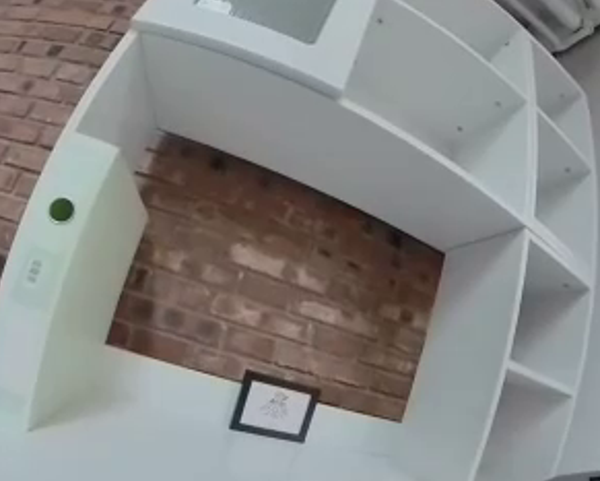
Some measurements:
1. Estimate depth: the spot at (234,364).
~23.6 in
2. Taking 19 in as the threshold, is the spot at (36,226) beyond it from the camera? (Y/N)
N
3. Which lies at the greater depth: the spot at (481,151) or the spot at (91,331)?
the spot at (481,151)
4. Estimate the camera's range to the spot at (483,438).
~15.3 in
